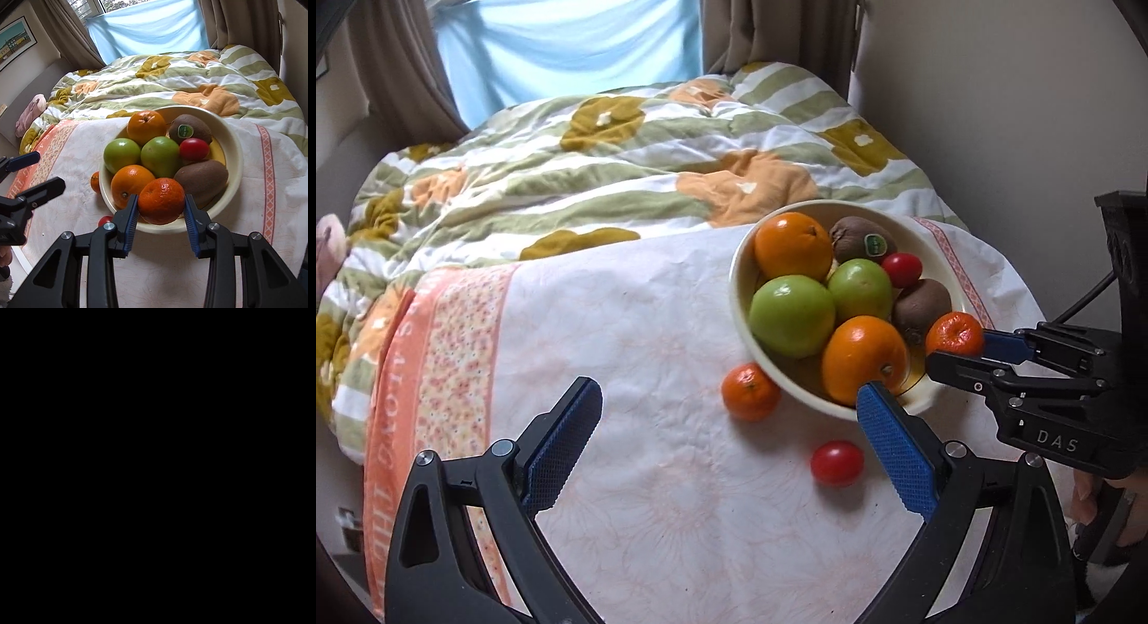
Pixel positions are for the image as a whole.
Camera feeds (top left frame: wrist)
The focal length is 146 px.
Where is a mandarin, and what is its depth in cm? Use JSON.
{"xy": [161, 201], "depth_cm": 9.8}
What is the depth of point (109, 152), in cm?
19.1
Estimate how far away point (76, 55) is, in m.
1.050
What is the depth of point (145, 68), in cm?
79.4
